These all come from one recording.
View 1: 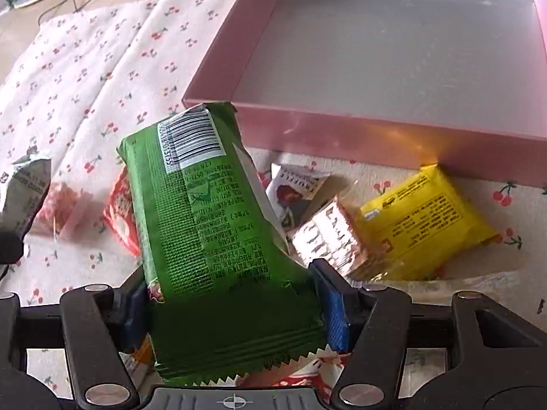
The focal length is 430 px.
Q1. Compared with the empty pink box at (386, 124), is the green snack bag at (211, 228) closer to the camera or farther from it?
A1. Closer.

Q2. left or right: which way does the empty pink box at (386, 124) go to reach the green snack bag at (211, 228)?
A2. Left.

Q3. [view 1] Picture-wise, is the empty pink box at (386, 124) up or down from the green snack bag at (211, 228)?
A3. Up.

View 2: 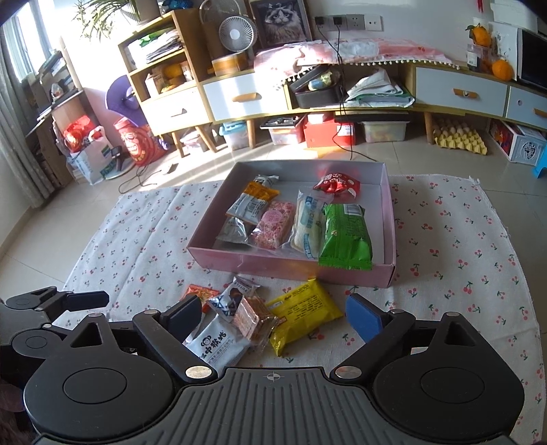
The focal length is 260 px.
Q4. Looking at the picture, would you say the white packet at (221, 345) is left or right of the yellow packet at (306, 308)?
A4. Left.

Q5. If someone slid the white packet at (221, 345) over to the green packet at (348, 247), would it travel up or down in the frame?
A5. Up.

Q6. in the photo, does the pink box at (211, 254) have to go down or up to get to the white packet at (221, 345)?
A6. Down.

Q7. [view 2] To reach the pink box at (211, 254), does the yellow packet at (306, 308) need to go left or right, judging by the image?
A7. Left.

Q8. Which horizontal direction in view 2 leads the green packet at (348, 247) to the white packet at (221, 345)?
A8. Left.

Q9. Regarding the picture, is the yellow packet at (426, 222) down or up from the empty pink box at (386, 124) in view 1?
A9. Down.

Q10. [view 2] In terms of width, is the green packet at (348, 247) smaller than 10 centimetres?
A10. Yes.

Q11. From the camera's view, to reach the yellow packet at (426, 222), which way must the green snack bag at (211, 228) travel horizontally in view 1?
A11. Right.

